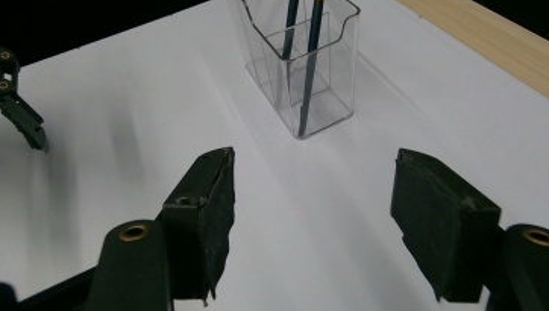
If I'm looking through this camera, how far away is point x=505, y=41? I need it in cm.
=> 36.7 cm
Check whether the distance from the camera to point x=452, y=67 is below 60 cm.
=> Yes
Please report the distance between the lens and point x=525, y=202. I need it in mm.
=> 226 mm
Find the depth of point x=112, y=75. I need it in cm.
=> 38.2 cm
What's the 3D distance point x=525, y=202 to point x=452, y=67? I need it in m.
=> 0.151 m
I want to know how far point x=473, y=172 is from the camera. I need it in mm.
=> 246 mm
